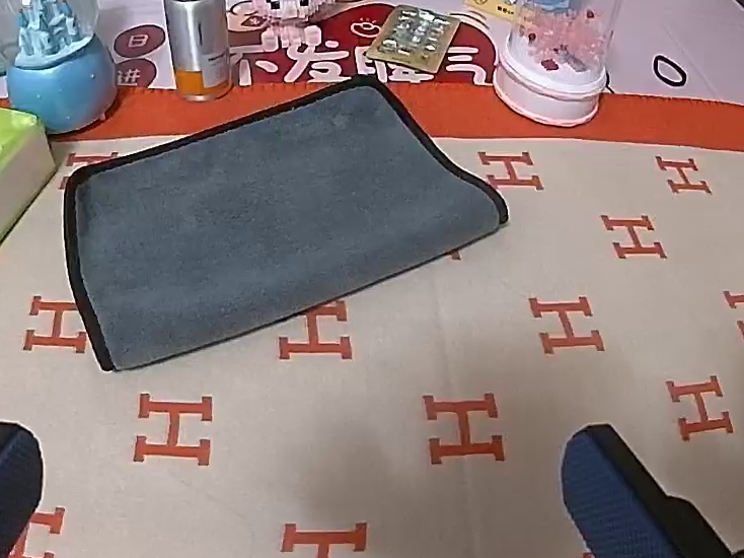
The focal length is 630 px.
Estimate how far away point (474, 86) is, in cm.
55.4
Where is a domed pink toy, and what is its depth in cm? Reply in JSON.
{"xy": [564, 33], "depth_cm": 47.2}
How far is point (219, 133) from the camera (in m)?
0.500
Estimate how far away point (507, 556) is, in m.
0.303
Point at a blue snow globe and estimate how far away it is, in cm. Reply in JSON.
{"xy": [57, 54], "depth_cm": 48.1}
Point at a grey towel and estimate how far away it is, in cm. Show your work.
Pixel: (270, 216)
Opposite edges: (70, 282), (448, 157)
Apparent size = √((448 - 70)² + (282 - 157)²) = 398 px
Actual size ≈ 29.4 cm
Distance from the camera = focal length · actual size / apparent size = 630 · 29.4 / 398 = 46.5 cm
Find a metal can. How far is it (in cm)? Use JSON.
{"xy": [197, 33], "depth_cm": 49.7}
